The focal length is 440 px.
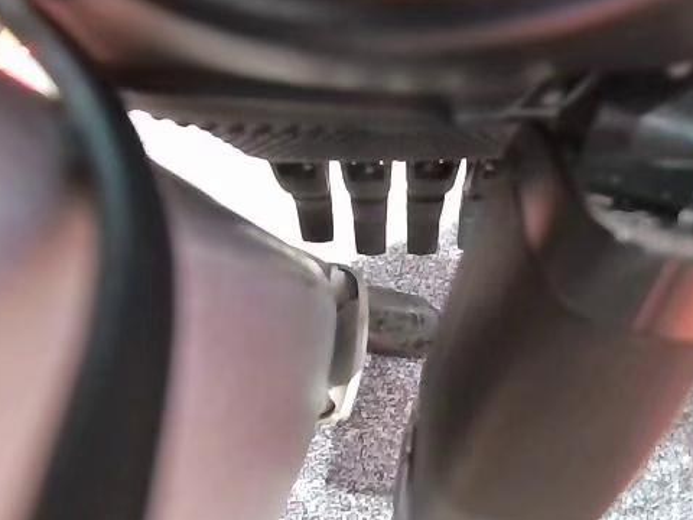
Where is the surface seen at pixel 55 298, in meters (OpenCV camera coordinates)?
(-0.040, 0.005, 0.066)

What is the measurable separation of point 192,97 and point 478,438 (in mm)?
71

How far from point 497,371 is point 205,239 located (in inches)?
2.37

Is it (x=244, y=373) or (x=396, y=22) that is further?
(x=244, y=373)

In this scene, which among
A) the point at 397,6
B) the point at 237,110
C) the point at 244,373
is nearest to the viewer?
the point at 397,6

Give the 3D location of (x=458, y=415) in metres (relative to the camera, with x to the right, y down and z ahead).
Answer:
(0.020, 0.028, 0.076)

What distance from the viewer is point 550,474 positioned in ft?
0.23

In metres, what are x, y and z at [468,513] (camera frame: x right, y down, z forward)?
(0.023, 0.048, 0.081)

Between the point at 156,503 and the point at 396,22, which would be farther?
the point at 156,503

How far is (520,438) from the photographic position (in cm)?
6.9

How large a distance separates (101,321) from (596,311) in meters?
0.07

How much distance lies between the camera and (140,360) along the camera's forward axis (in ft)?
0.25

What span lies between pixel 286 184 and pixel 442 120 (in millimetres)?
59

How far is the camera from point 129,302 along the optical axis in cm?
7.5

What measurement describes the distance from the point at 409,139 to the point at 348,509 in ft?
1.56

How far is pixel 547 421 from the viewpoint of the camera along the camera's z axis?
0.215ft

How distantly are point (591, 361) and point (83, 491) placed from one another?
2.90 inches

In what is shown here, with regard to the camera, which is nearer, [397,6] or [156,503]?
[397,6]

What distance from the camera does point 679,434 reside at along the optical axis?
437 mm

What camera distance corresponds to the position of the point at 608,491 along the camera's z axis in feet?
0.22

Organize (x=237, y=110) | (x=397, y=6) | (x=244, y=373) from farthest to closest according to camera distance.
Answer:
(x=244, y=373)
(x=237, y=110)
(x=397, y=6)

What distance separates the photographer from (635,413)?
0.196 ft

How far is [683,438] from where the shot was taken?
43.6 cm
